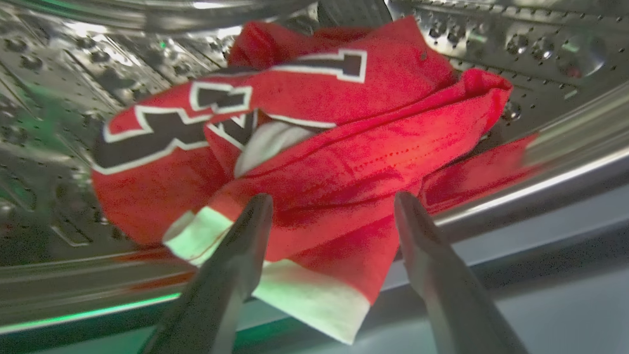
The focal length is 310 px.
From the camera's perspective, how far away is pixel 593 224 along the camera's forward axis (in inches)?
4.37

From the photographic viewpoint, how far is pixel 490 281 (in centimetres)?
12.7

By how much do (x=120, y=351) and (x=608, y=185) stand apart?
197mm

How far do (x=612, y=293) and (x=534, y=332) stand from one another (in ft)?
0.101

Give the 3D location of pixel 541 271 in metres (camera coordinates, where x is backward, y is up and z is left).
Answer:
(-0.117, -0.038, -0.091)

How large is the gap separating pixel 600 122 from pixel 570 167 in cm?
2.9

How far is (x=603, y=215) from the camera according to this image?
109mm

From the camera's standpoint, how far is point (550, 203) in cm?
12.3

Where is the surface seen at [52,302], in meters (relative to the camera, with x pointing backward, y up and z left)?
(-0.115, -0.045, 0.094)

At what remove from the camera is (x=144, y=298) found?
0.130m

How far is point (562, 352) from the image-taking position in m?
0.102

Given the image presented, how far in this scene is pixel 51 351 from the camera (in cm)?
10.7

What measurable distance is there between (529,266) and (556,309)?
0.71 inches

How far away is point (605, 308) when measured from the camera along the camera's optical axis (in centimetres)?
10.0

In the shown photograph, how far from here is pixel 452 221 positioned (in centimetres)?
14.4

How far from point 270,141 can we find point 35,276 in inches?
3.96

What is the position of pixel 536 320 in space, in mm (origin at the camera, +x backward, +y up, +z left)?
(-111, -55, -85)
